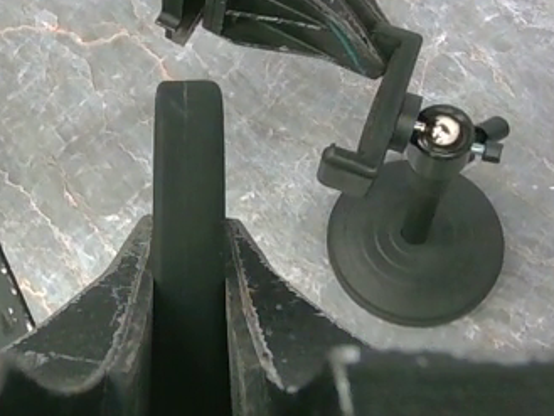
The spot at (74, 229) is how far from the camera? I need it in cm. A rough figure will do. Reply in plain English.
=> The distance between the lens and the spot at (74, 229) is 49 centimetres.
The spot at (494, 317) is how far from the camera? I need it in cm. A rough figure will do. Reply in plain English.
=> The distance between the lens and the spot at (494, 317) is 44 centimetres.
The spot at (246, 31) is how far from the camera? I need it in cm. A rough figure will do. Reply in plain English.
=> The distance between the lens and the spot at (246, 31) is 31 centimetres.
The spot at (470, 21) is how far from the camera? I need it in cm. A rough figure will do. Reply in plain English.
=> The distance between the lens and the spot at (470, 21) is 51 centimetres.
The spot at (379, 196) is how far from the camera? I need it in cm. A rough figure will do. Reply in plain English.
=> The distance between the lens and the spot at (379, 196) is 46 centimetres.
